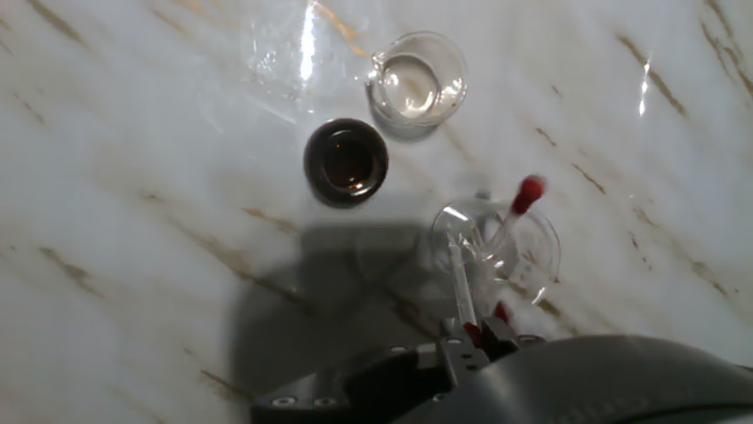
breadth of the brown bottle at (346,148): 5.1 cm
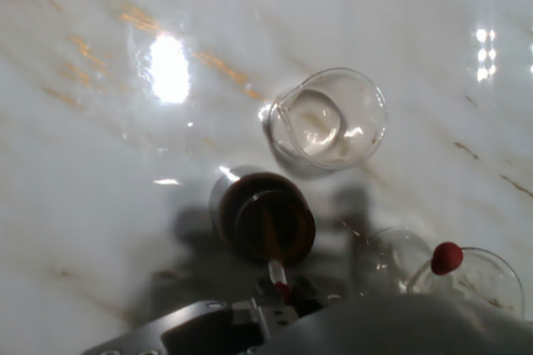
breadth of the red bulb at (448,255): 1.7 cm
